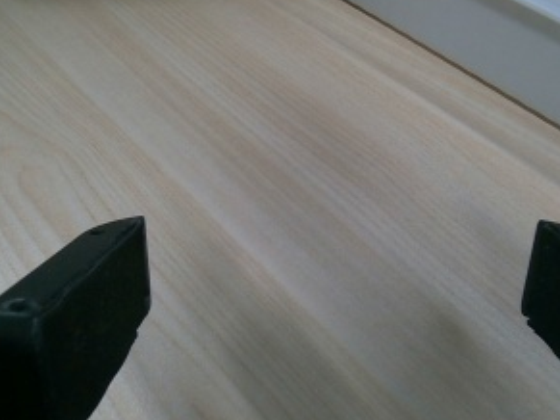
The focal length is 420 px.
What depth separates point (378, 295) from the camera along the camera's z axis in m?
0.122

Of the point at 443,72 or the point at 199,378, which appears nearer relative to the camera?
the point at 199,378

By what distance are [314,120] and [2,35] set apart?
14.2cm

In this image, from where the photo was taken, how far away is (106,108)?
160 mm

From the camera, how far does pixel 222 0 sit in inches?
7.04

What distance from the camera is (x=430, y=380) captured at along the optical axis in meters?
0.111

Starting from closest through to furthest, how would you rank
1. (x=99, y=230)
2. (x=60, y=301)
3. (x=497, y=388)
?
1. (x=60, y=301)
2. (x=99, y=230)
3. (x=497, y=388)

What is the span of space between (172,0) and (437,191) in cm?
13.8

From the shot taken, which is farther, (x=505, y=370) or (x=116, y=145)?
(x=116, y=145)

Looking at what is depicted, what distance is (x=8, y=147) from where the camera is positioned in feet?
0.512

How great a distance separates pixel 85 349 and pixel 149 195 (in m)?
0.080

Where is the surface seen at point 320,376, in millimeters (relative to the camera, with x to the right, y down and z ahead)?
(11, 45, 114)

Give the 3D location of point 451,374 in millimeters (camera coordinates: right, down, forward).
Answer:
(46, 44, 111)

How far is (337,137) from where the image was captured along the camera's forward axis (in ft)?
0.477

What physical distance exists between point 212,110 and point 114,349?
10.0 centimetres

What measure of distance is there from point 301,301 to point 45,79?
0.443 ft

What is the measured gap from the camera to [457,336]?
0.115 metres

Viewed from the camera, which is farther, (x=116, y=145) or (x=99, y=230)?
(x=116, y=145)

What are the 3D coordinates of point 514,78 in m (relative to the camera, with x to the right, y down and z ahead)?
(0.078, -0.044, 0.135)

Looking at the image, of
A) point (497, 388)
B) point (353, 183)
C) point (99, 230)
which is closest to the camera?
point (99, 230)

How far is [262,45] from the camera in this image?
16.6cm

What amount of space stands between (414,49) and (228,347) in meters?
0.127

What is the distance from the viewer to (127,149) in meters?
0.151
